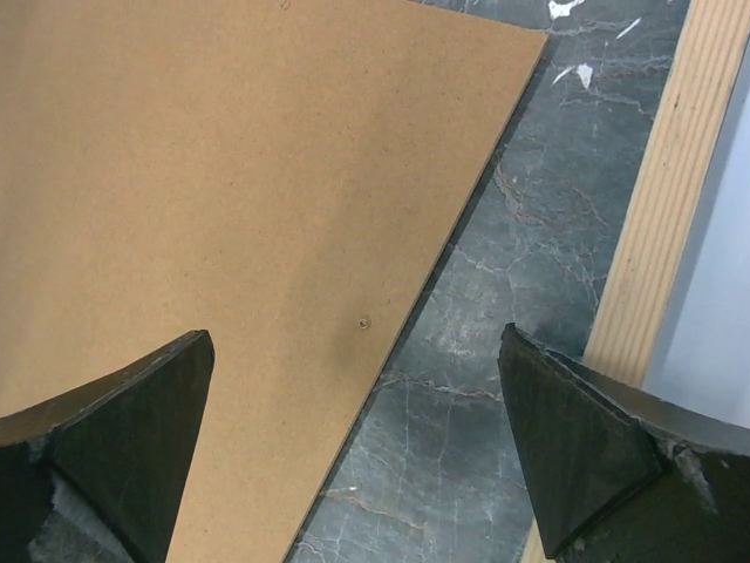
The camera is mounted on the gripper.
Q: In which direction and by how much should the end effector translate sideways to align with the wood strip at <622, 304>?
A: right: 70 millimetres
